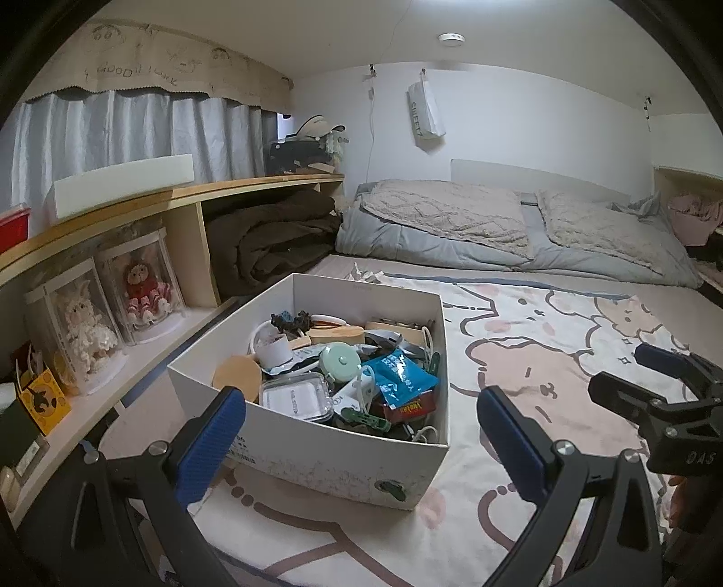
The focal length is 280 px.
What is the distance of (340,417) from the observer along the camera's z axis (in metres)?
0.27

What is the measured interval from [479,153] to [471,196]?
31.7 cm

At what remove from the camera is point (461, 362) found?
442mm

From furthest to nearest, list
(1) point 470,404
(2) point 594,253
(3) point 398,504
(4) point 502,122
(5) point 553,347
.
(4) point 502,122, (2) point 594,253, (5) point 553,347, (1) point 470,404, (3) point 398,504

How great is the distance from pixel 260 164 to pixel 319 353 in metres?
1.16

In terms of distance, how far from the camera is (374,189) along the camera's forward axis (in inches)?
43.69

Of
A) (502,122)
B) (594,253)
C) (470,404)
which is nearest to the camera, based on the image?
(470,404)

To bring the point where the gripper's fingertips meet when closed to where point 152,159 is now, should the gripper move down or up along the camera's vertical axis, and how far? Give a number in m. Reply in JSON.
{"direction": "up", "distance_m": 0.261}

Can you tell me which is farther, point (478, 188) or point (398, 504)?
point (478, 188)

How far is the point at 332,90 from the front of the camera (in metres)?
1.14

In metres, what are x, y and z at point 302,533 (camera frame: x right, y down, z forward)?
(-0.050, 0.202, 0.189)

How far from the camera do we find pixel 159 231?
44.6cm

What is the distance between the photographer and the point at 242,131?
940mm

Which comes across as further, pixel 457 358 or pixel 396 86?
pixel 396 86

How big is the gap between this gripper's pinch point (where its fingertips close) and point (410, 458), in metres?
0.10

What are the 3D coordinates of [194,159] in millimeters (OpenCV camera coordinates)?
(-573, -528, 744)

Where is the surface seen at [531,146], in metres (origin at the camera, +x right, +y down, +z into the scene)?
(0.876, -0.833, 1.024)

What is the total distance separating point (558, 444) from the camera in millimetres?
60

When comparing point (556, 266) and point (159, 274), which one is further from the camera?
point (556, 266)

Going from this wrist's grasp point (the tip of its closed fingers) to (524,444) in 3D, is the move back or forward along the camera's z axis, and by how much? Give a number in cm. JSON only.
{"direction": "back", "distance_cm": 6.3}

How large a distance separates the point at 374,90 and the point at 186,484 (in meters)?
1.57

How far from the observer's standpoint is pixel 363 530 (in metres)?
0.20

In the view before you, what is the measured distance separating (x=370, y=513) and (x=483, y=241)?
0.96m

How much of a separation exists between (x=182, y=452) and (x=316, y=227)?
0.84 meters

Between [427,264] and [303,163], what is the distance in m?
0.75

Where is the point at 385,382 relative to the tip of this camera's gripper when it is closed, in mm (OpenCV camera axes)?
(26, 37, 138)

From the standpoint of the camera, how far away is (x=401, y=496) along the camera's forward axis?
0.659 feet
